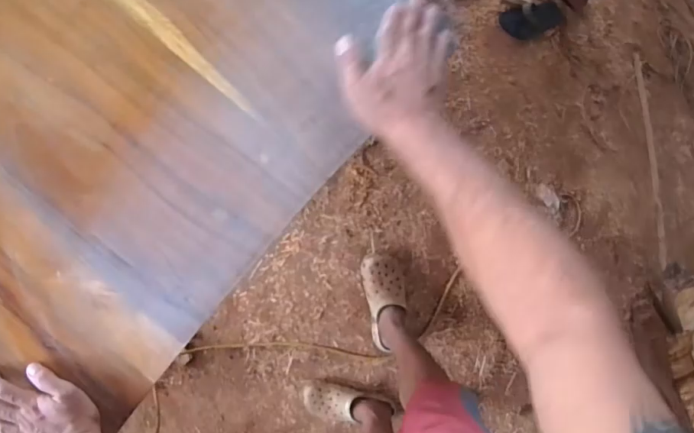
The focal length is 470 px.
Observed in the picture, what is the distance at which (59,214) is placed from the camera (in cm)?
46.2

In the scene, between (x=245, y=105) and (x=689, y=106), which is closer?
(x=245, y=105)

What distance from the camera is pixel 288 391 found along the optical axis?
127.8cm

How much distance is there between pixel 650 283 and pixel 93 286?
1799 mm

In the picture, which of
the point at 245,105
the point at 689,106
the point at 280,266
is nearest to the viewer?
the point at 245,105

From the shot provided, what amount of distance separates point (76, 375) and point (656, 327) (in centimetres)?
169.8

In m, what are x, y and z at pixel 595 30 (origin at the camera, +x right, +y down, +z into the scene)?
(0.885, -0.712, 1.446)

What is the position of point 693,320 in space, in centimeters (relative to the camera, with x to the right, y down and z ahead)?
(103.8, 25.8, 110.2)

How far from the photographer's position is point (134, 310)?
484 mm

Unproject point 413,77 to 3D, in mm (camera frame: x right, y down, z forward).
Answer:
(70, -149, 483)

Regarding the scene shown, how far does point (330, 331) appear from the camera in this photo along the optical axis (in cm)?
128.7

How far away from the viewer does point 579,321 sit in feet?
0.95

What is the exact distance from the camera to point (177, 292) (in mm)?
490

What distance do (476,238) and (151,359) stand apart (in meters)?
0.38

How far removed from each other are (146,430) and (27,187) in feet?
3.43

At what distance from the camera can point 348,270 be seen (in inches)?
50.49

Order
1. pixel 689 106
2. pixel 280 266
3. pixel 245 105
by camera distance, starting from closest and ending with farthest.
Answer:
pixel 245 105 < pixel 280 266 < pixel 689 106

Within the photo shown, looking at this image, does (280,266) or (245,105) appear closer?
(245,105)

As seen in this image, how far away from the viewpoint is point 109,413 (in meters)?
0.48

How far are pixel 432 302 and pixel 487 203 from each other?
100.8 cm

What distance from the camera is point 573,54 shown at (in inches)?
55.76

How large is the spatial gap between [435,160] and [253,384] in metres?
1.05
